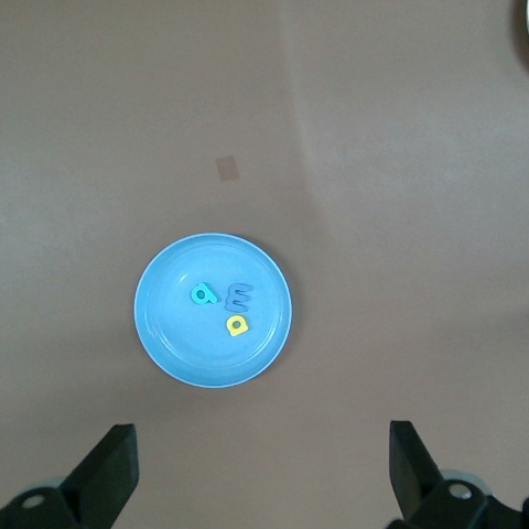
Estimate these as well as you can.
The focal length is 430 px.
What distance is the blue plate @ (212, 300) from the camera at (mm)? 554 mm
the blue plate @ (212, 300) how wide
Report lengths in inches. 7.8 in
